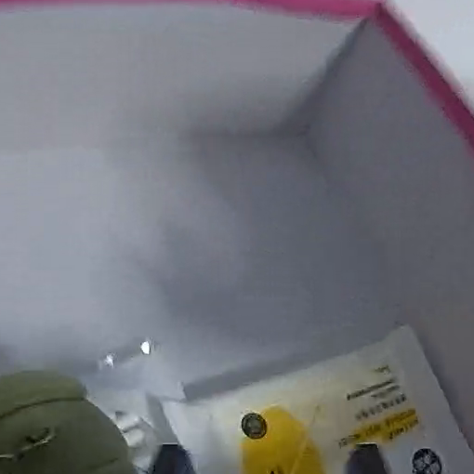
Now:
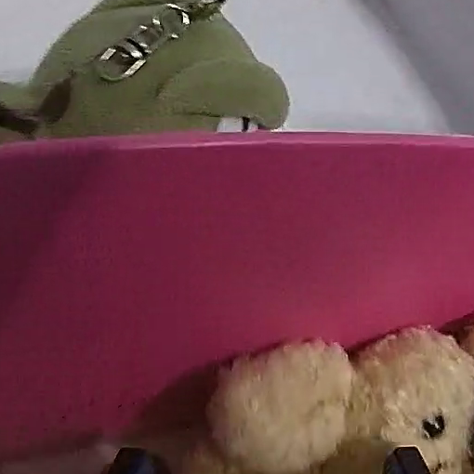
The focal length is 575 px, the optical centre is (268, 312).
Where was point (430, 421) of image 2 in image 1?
out of view
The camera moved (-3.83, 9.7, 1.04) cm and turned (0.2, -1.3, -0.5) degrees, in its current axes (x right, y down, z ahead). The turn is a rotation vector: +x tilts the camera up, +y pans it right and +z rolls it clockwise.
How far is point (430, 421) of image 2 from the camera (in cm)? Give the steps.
Match in image 1: out of view, so can't triangulate
Estimated depth ≈ 12.2 cm
